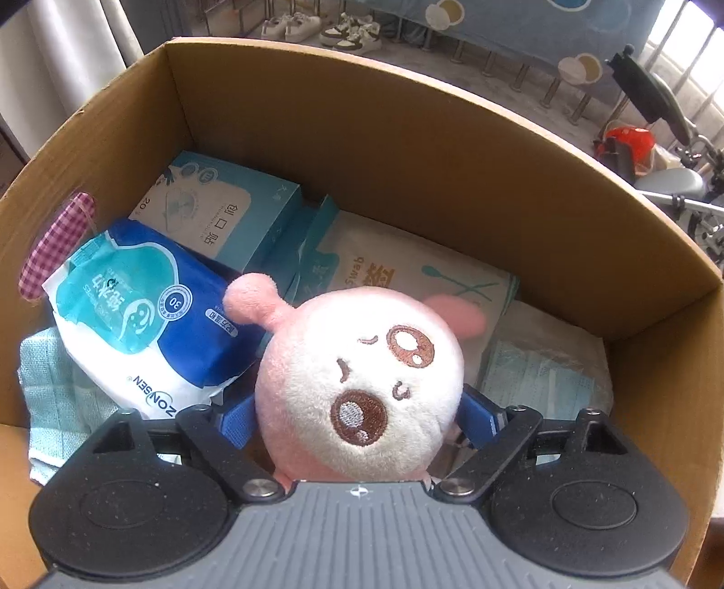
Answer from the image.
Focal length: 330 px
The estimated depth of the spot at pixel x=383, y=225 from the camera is 21.1 centimetres.
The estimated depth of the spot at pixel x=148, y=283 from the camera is 15.8 centimetres.
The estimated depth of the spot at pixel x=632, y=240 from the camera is 12.5 centimetres.
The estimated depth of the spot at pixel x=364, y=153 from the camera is 16.8 centimetres.
